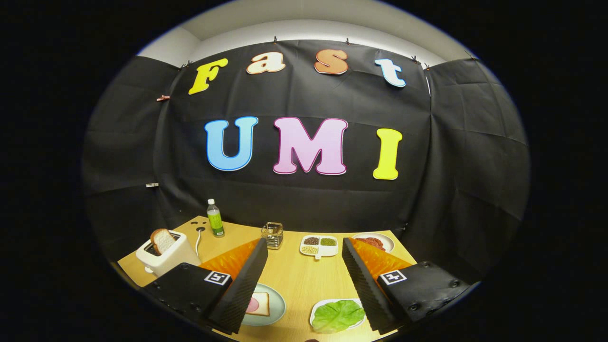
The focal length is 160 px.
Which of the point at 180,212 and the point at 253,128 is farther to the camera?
the point at 180,212

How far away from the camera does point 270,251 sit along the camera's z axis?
583mm

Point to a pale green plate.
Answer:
[278, 308]

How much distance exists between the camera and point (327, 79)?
0.722 metres

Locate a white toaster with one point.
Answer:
(164, 259)

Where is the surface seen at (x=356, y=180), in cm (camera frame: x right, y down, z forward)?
(24.9, 1.9, 79.8)

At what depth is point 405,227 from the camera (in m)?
0.867

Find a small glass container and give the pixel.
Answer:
(272,234)

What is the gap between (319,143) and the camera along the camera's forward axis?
30.33 inches

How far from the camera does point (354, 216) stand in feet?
2.704

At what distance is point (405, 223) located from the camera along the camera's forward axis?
0.852 meters

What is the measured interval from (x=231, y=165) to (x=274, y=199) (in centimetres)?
33.3

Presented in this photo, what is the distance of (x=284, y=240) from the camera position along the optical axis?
691 mm

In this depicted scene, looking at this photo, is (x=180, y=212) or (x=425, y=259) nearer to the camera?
(x=425, y=259)

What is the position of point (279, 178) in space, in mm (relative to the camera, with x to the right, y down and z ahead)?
(-153, 7, 802)

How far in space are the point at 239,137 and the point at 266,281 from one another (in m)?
0.793

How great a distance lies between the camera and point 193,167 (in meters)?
0.817

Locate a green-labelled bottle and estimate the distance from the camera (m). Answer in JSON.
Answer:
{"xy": [215, 218], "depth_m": 0.624}

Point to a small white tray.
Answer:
[313,316]

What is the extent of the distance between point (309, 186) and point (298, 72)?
77.2cm

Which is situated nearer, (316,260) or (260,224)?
(316,260)

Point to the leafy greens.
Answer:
(338, 316)

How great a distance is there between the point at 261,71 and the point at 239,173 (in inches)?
29.36
